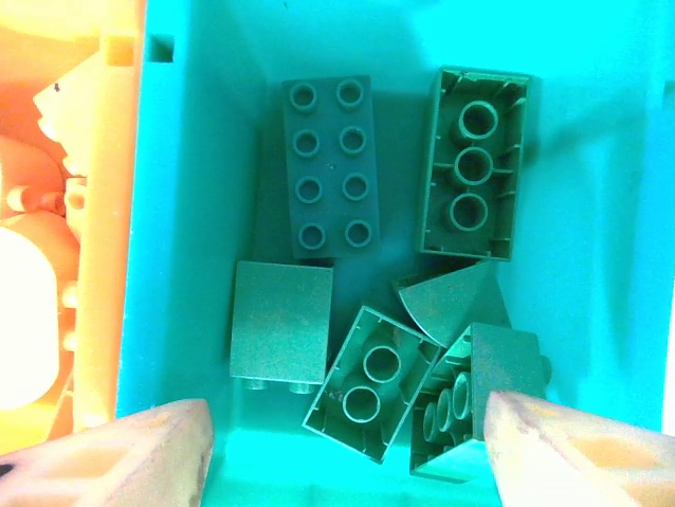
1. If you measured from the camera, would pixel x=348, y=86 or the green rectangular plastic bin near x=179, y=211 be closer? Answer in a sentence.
Of the two, pixel x=348, y=86 and the green rectangular plastic bin near x=179, y=211, the one nearest the camera is the green rectangular plastic bin near x=179, y=211.
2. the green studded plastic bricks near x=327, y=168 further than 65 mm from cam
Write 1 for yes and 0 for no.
1
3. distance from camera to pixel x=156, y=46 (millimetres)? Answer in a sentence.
Looking through the camera, pixel x=156, y=46 is about 88 mm away.
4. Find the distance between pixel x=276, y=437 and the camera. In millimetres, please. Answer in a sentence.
From the viewpoint of this photo, pixel x=276, y=437 is 170 mm away.
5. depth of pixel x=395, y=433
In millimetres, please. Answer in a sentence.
Pixel x=395, y=433 lies at roughly 142 mm from the camera.
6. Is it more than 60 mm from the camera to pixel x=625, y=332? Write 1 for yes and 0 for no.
1
